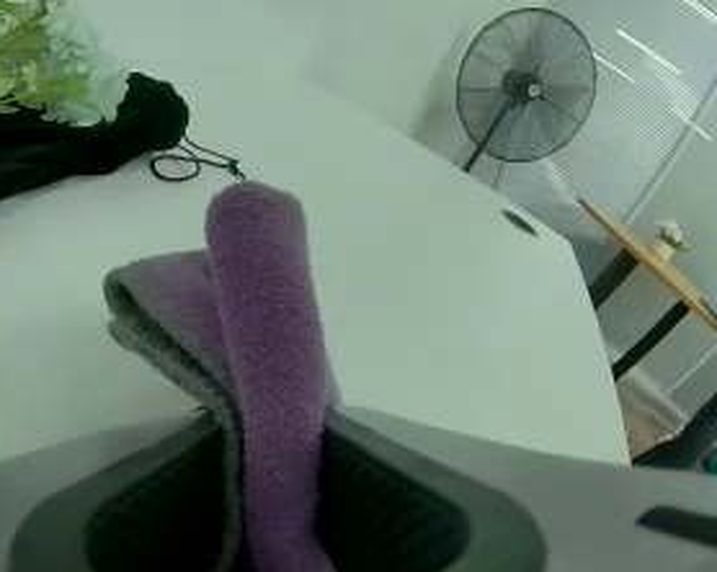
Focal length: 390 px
The real-world distance between the spot at (615, 181) and the spot at (127, 179) is approximately 101 inches.
The distance from the camera to the spot at (127, 179) is 8 inches.
The camera is separated from the spot at (217, 325) by 4 inches.
Behind the spot at (364, 472), at a greater camera distance, sits the spot at (321, 155), by 12 inches.
The distance between the lens and the spot at (199, 148) is 10 inches.
The estimated distance from the spot at (364, 472) to the spot at (321, 155) is 14 inches.
The distance between the lens and the spot at (385, 16) is 34 inches.
